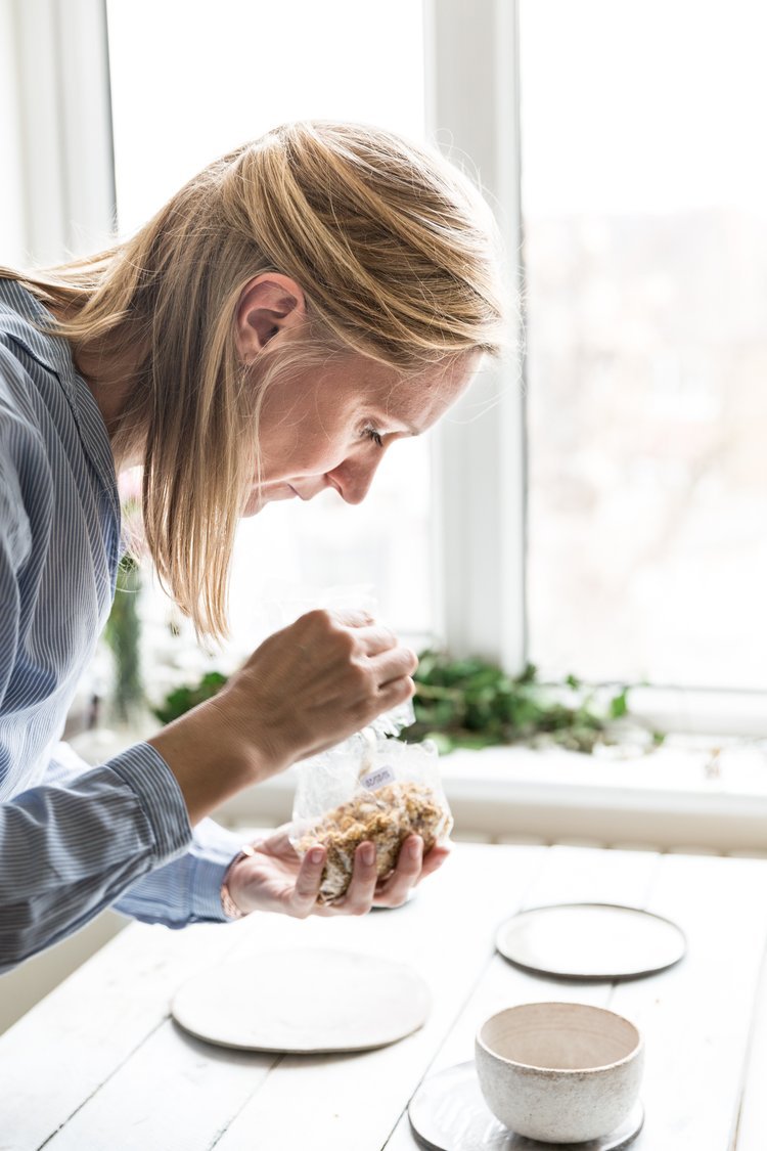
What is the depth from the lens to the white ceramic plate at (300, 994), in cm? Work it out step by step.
Edge pixels: (171, 1001), (431, 1001)
True size across the view ≈ 25.2 cm
Size in pixels = 431 - 171 = 260 px
Focal length ≈ 1300 px
Depth = focal length × true size / size in pixels = 1300 × 25.2 / 260 = 126.0 cm
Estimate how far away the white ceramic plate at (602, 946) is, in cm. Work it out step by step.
Edge pixels: (494, 945), (687, 945)
True size across the view ≈ 20.6 cm
Size in pixels = 687 - 494 = 193 px
Depth = focal length × true size / size in pixels = 1300 × 20.6 / 193 = 138.8 cm
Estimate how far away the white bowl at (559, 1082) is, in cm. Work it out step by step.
Edge pixels: (475, 1068), (643, 1068)
True size across the view ≈ 12.7 cm
Size in pixels = 643 - 475 = 168 px
Depth = focal length × true size / size in pixels = 1300 × 12.7 / 168 = 98.3 cm
